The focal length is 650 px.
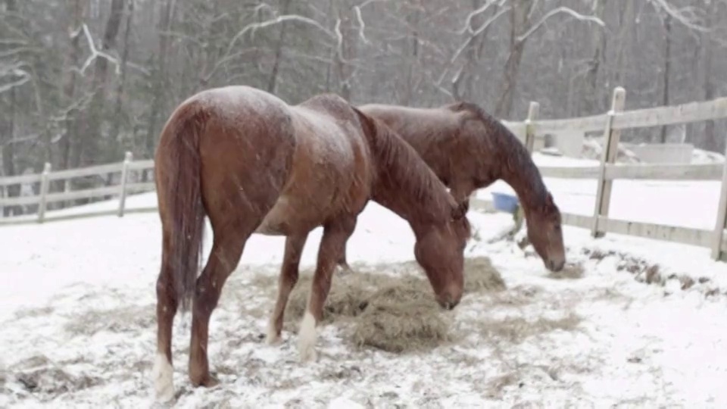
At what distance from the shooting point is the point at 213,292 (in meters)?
3.18

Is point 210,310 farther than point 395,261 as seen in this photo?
No

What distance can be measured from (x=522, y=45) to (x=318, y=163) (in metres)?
13.0

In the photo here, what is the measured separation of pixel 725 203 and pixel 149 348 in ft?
13.5

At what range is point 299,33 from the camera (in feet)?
65.7

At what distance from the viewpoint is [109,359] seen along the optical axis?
373 centimetres

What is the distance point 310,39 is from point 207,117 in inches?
705

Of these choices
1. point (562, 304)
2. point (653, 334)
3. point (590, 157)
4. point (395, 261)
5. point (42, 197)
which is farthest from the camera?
point (590, 157)

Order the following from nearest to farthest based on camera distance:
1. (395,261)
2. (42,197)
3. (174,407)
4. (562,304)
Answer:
(174,407) → (562,304) → (395,261) → (42,197)

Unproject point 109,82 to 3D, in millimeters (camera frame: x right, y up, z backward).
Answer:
(-7813, 3761, -20078)

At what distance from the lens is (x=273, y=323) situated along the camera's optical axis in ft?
13.4

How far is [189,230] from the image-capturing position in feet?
9.76

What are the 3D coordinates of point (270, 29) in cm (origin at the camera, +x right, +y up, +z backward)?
(-277, 524, -1950)

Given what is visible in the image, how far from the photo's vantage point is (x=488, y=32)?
79.4 feet

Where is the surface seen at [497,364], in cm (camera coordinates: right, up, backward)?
(74, -89, -362)

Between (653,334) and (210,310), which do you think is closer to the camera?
(210,310)

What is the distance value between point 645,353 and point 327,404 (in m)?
1.83

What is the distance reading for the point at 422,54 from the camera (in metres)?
21.9

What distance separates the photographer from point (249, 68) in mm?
19203

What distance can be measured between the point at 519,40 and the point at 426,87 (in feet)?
31.9

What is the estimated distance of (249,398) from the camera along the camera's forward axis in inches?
122

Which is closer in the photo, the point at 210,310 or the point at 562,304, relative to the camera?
the point at 210,310

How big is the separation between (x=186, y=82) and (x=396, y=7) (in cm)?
687
